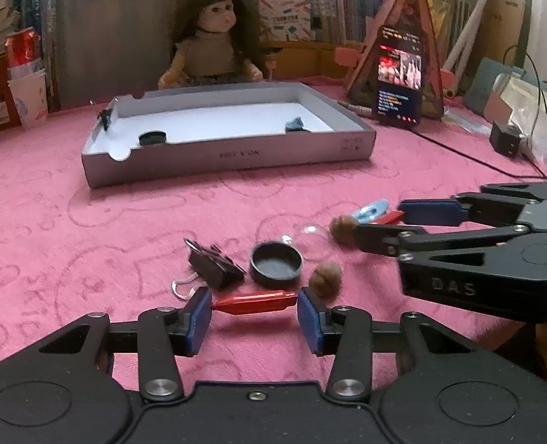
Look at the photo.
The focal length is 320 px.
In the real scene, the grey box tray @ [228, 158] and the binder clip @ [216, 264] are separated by 14.0 centimeters, point to point.
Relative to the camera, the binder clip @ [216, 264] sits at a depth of 18.2 centimeters.
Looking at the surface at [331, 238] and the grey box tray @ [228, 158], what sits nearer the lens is the surface at [331, 238].
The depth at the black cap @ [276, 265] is 20.1 centimeters.
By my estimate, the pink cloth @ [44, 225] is 22.1 centimeters from the camera.
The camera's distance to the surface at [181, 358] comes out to 14.9 centimeters.
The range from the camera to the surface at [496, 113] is 55.9 centimeters.
